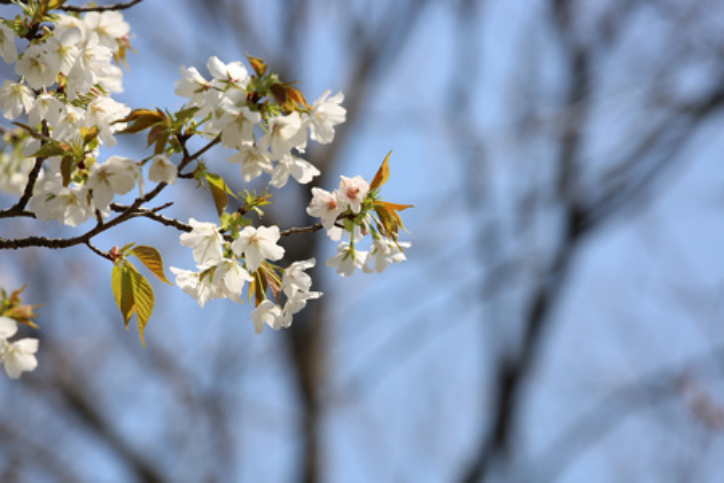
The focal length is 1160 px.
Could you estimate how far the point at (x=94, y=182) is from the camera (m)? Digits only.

0.779

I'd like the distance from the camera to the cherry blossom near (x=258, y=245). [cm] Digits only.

82.5

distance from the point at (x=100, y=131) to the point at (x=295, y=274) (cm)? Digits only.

17.5

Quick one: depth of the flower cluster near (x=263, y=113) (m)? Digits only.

0.785

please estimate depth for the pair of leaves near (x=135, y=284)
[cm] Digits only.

84.4

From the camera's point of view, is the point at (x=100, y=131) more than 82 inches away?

no

